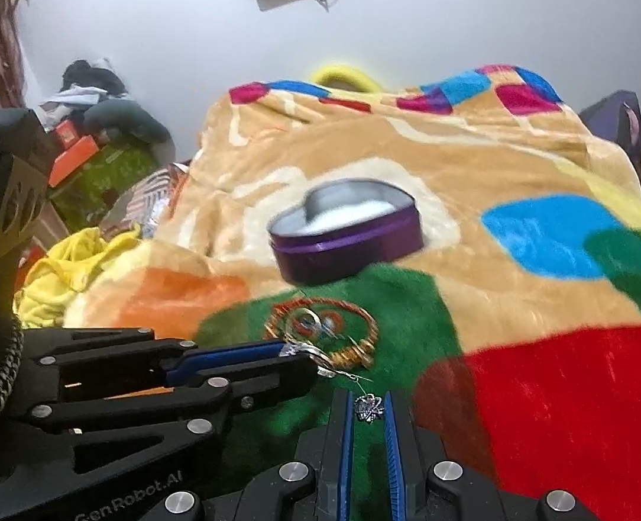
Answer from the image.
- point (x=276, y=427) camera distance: 0.15 m
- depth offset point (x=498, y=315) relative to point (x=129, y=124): -1.37 m
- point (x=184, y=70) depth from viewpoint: 1.48 m
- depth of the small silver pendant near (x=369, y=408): 0.14 m
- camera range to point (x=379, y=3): 1.14 m
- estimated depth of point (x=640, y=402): 0.10 m
